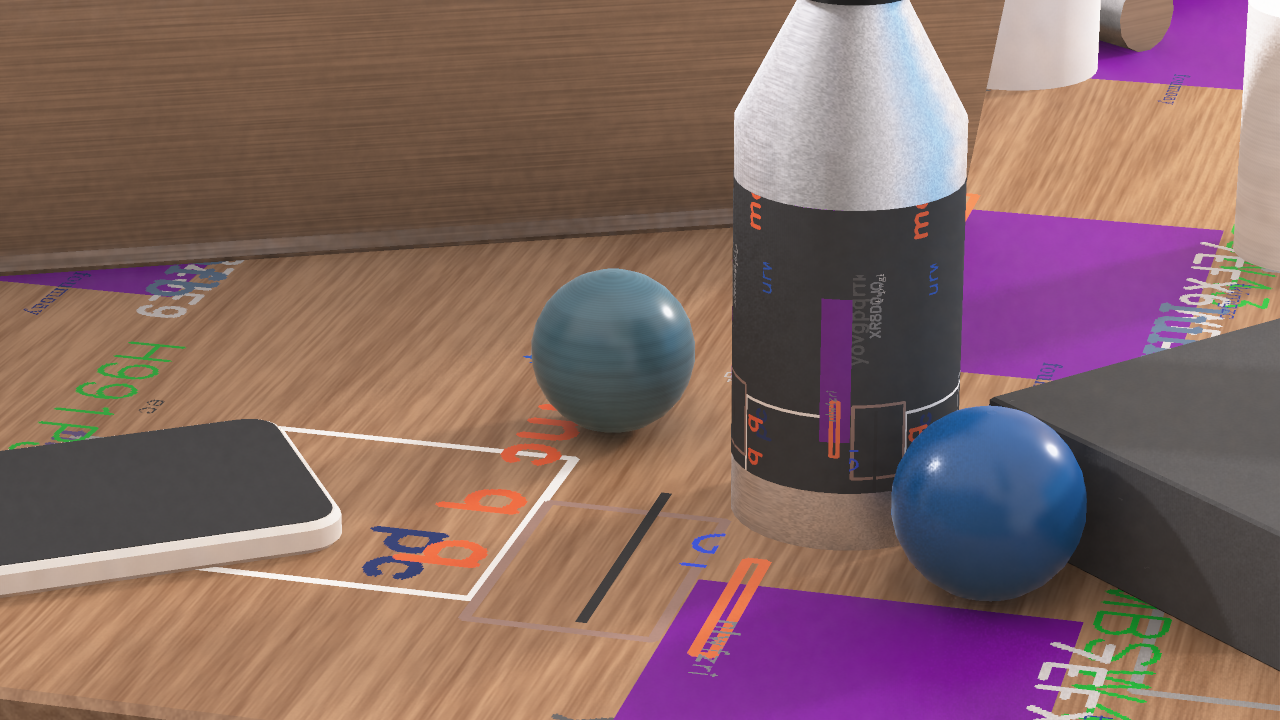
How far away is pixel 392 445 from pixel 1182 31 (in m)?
0.469

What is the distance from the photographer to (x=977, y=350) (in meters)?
0.990

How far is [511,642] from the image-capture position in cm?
81.6

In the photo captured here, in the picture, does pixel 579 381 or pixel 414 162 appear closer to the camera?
pixel 579 381

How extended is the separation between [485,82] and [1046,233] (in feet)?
0.596

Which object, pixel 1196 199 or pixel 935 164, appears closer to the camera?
pixel 935 164

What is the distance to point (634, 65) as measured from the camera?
3.385 ft

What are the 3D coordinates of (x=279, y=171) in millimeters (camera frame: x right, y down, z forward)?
(-105, -55, 1038)

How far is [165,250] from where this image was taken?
1053mm

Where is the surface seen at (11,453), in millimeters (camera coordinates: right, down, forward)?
(-159, 24, 900)

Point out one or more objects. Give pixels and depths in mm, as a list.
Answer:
- ball [988, 503]: 810 mm

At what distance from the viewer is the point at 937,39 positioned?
1046 millimetres

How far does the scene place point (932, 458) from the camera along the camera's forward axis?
81.9 centimetres

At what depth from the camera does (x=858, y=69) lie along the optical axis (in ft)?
2.721

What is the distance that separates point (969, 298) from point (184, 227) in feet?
0.757

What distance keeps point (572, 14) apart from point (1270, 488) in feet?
0.942

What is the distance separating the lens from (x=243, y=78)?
1.009 metres

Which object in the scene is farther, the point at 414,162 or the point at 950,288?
the point at 414,162
